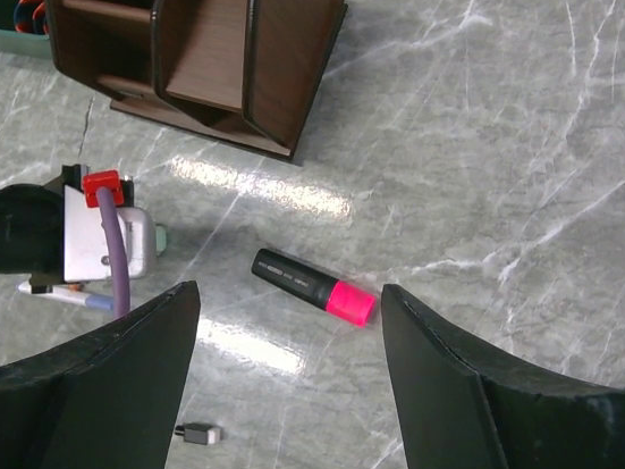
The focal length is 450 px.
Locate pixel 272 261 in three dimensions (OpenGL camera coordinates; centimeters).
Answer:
(-3.3, -2.3, -37.0)

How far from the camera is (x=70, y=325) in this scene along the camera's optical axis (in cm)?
44.2

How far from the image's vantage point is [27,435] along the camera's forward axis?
0.193 ft

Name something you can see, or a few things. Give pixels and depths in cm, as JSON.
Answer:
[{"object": "pink-and-black marker", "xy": [312, 287], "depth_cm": 35.5}]

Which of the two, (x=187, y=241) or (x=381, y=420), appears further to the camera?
(x=187, y=241)

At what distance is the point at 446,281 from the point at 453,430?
0.277m

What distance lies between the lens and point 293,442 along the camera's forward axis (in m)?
0.367

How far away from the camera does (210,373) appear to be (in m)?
0.393

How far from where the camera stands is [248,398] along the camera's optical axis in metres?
0.381

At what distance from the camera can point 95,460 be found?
0.255ft

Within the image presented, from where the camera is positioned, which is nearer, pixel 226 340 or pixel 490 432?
pixel 490 432

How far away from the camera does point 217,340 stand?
394mm

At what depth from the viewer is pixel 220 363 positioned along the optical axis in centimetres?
39.1

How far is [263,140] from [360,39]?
118 mm

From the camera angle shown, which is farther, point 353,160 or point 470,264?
point 353,160

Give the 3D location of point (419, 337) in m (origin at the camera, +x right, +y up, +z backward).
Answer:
(0.024, -0.023, -0.099)

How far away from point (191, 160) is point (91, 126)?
12.7 cm

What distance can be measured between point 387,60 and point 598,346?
0.267 metres
